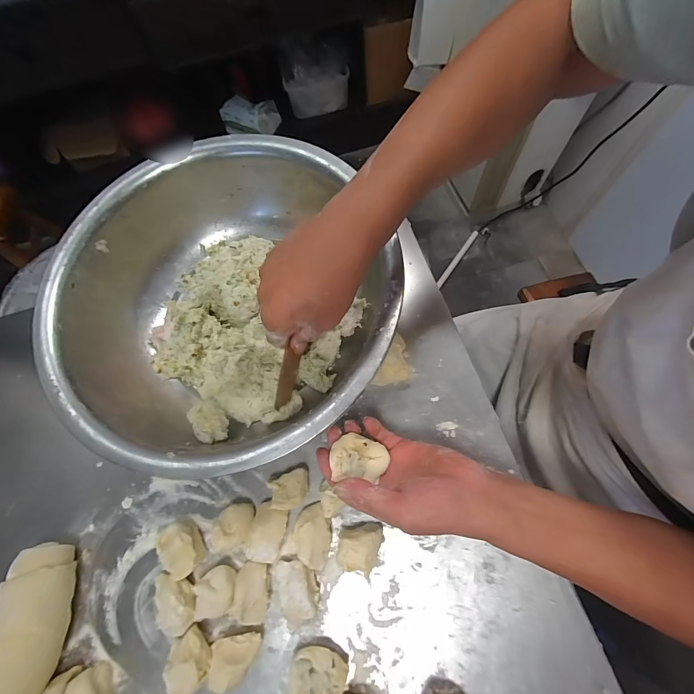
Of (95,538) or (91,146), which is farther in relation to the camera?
(91,146)

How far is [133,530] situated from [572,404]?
538 millimetres

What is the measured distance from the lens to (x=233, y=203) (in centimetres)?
46.1

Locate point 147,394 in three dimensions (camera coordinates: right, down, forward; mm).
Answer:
(-238, 56, 391)

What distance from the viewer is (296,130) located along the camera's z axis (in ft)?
4.794

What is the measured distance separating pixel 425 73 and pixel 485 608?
57.44 inches

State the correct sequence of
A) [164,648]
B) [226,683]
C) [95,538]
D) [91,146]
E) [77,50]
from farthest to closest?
[91,146], [77,50], [95,538], [164,648], [226,683]

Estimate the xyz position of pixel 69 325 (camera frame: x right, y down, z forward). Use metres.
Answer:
(-0.305, -0.024, 0.359)

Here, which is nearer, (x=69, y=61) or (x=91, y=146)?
(x=69, y=61)

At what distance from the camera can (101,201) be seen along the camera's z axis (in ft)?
1.262

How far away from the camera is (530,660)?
308 millimetres

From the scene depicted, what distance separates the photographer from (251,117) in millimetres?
1314

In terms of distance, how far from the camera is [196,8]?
0.888 m

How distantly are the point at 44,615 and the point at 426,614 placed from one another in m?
0.369

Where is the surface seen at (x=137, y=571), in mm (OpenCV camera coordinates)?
(-228, 244, 356)

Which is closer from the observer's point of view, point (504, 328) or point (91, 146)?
point (504, 328)

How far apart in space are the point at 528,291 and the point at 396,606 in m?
0.559

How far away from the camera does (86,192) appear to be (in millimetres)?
1390

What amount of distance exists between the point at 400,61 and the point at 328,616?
147.6 centimetres

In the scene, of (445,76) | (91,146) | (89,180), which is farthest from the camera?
(89,180)

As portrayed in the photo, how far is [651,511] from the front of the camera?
0.339 meters

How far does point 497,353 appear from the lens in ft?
1.776

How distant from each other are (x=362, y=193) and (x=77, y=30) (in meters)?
1.346
